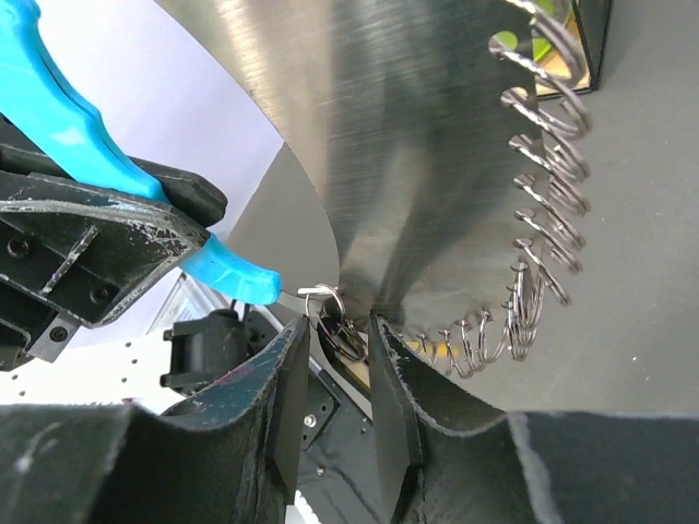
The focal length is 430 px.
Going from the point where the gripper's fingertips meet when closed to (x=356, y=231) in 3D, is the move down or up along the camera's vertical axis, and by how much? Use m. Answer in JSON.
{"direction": "up", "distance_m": 0.029}

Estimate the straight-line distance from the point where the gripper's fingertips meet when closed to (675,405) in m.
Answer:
0.29

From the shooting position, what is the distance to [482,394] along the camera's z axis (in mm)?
382

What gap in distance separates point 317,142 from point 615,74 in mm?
419

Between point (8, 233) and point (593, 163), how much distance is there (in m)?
0.42

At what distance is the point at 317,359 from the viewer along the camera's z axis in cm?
50.8

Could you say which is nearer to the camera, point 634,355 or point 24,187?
point 24,187

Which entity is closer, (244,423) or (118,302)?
(244,423)

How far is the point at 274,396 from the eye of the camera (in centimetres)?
8.4

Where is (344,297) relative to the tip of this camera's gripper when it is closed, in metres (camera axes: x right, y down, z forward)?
(0.002, -0.010, -0.009)

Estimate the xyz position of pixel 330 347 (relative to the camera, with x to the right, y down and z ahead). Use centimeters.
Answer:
(-0.7, 2.8, 14.8)

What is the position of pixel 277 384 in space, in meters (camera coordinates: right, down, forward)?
(-0.015, 0.025, 0.089)

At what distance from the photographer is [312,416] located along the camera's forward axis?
47.6 centimetres

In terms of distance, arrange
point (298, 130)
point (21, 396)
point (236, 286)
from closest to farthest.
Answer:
1. point (298, 130)
2. point (236, 286)
3. point (21, 396)

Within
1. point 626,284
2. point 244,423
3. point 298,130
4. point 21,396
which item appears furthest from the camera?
point 21,396

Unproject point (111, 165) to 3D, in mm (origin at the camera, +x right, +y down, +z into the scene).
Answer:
(-61, -26, 109)

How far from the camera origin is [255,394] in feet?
0.27

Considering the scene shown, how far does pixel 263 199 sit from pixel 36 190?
1.802ft

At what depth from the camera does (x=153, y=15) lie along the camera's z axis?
53.7cm

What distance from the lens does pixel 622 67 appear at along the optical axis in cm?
38.9

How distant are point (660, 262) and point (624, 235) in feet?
0.11

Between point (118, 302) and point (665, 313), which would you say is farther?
point (665, 313)

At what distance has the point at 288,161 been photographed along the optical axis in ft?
2.14

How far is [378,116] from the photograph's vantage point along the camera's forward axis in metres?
0.09

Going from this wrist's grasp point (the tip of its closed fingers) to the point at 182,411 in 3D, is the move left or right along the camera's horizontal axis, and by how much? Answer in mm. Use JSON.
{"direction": "left", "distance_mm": 24}

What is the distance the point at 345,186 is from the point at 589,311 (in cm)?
32.2

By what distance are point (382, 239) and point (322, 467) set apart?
0.41 meters
